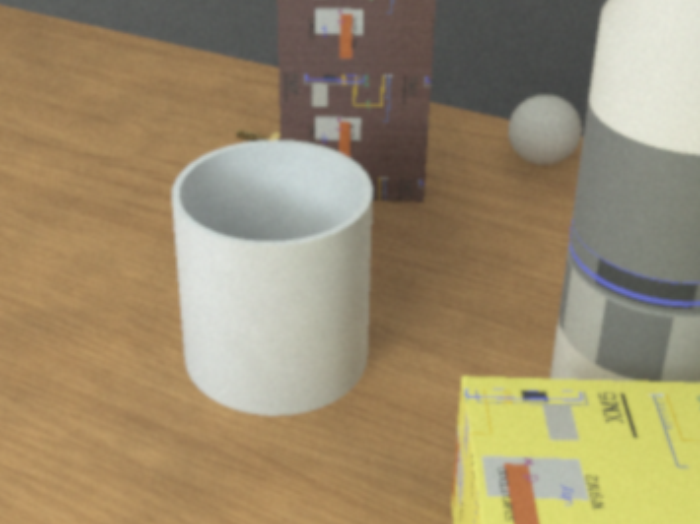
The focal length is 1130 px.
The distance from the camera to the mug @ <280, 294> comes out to 49 cm.
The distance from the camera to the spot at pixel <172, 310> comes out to 59 cm.
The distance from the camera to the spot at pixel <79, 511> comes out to 48 cm.
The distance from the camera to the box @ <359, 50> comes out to 62 cm.
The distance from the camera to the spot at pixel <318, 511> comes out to 48 cm.
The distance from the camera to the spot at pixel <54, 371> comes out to 55 cm.
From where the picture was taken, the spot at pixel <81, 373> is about 55 cm away.
